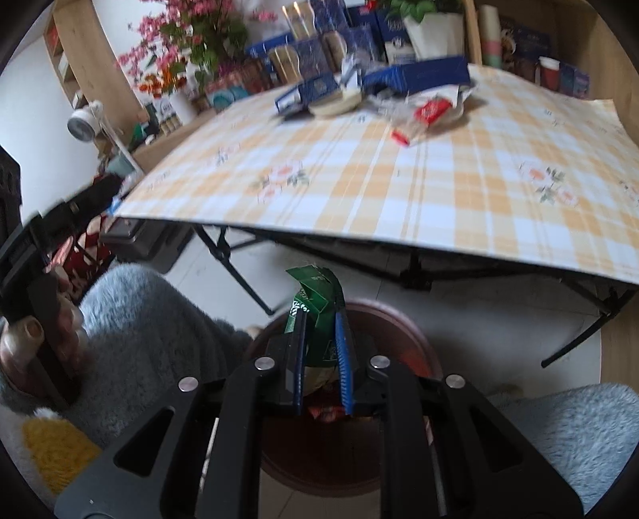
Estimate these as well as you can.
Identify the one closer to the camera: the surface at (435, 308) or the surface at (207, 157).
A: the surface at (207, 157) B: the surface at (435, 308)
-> A: the surface at (207, 157)
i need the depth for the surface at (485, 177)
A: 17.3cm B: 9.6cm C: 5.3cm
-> A: 17.3cm
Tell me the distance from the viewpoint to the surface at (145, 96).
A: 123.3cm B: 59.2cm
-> A: 123.3cm
